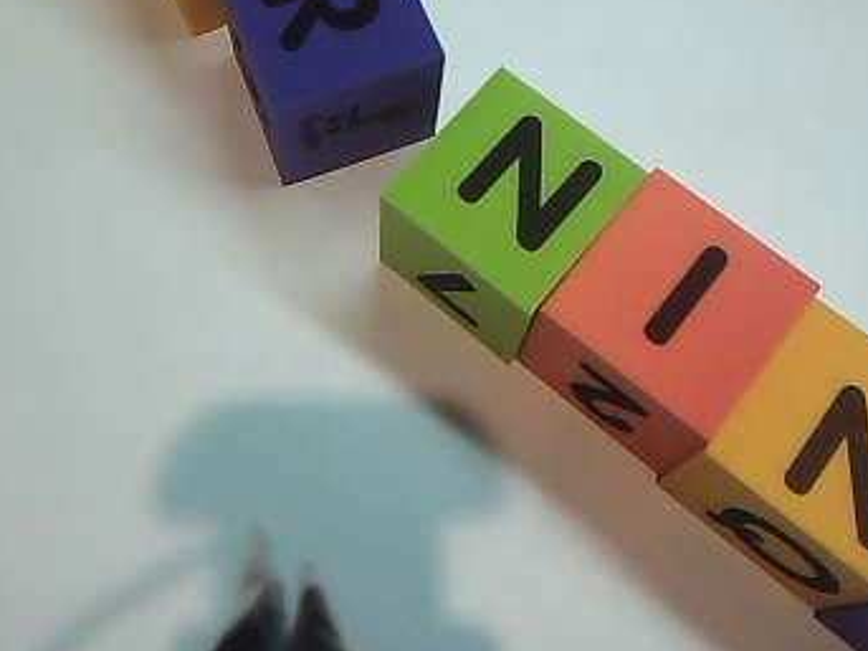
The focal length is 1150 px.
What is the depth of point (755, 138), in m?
0.362
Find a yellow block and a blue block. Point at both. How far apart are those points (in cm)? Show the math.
Yellow block: at (843, 454), depth ≈ 27.3 cm
Blue block: at (337, 44), depth ≈ 31.5 cm
Difference across the image ≈ 15.8 cm
Depth difference = 31.5 - 27.3 = 4.2 cm
Total distance = √(difference across the image² + depth difference²) = √(15.8² + 4.2²) = 16.3 cm
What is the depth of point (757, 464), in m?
0.271
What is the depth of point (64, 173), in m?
0.353
